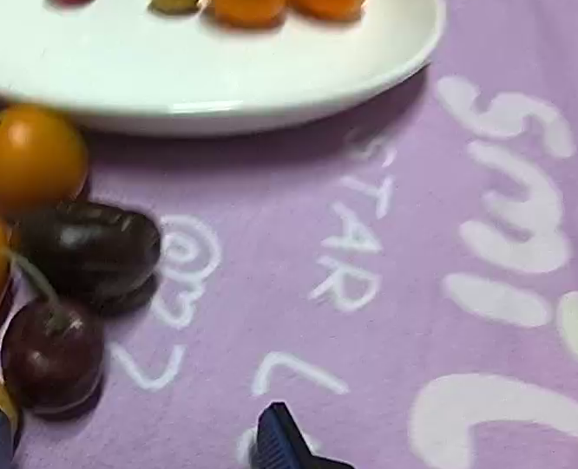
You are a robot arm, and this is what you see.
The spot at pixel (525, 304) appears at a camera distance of 17.4 centimetres.
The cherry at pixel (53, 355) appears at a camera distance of 11.6 centimetres.
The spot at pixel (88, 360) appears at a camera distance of 12.1 centimetres.
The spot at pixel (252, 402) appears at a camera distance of 14.0 centimetres.
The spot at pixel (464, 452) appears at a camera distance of 14.0 centimetres.
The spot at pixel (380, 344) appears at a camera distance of 15.7 centimetres.
